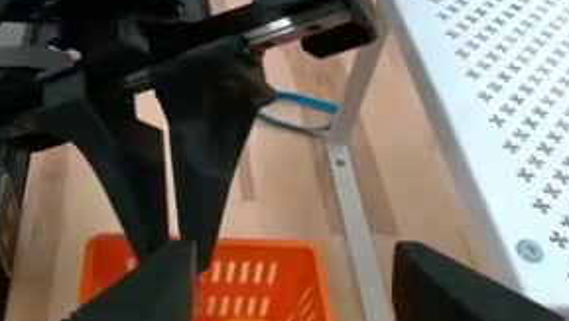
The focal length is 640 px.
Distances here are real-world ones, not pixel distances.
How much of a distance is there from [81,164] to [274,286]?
0.157 metres

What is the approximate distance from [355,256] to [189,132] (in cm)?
18.3

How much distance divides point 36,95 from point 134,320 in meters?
0.223

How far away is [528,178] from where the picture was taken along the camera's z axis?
26.3 cm

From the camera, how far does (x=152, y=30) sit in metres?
0.247

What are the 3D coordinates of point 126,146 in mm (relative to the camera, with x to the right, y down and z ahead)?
(-64, -6, 256)

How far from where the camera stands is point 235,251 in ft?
1.026

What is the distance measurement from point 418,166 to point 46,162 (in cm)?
25.3

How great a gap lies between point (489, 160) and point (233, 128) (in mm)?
104

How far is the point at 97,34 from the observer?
24.2cm

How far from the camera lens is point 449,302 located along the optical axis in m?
0.084

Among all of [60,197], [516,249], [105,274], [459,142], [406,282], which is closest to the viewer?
[406,282]

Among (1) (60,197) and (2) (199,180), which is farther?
(1) (60,197)

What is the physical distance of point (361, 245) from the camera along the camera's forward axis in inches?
15.68

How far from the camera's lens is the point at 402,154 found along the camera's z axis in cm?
46.8

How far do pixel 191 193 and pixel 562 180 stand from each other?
14.8 cm

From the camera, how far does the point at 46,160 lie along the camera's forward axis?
396 millimetres

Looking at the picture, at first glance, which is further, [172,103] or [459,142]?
[459,142]

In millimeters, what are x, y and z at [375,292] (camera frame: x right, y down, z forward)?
(51, 76, 375)

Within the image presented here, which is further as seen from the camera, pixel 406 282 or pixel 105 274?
pixel 105 274

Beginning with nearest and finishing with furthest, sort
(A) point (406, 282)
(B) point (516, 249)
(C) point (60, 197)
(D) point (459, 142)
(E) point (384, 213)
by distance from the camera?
(A) point (406, 282) → (B) point (516, 249) → (D) point (459, 142) → (C) point (60, 197) → (E) point (384, 213)

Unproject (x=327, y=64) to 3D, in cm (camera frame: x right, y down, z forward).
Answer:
(3.4, -7.8, 52.6)

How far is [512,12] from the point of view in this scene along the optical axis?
357mm
